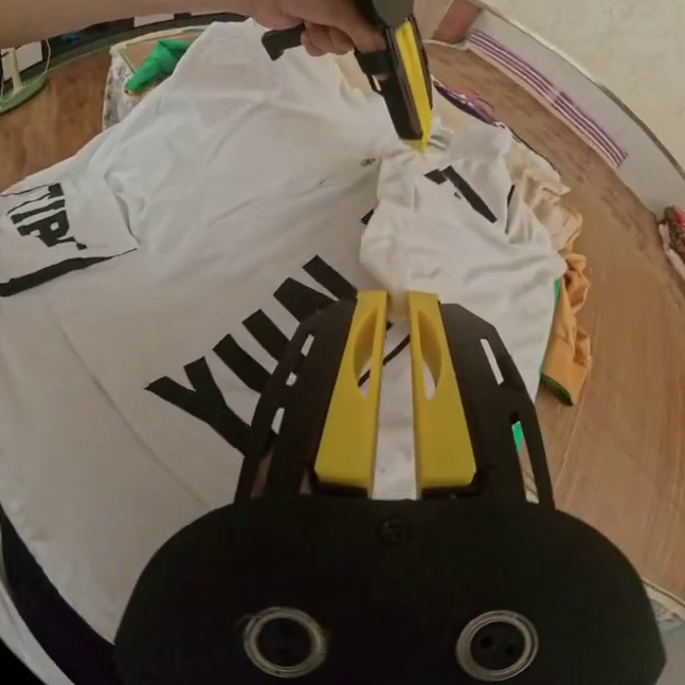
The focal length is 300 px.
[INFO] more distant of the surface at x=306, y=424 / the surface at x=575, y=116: surface at x=575, y=116
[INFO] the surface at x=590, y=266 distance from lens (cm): 50.8
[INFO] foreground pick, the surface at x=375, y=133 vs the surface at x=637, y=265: surface at x=375, y=133
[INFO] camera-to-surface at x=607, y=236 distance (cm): 62.0
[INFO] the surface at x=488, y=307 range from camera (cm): 25.1
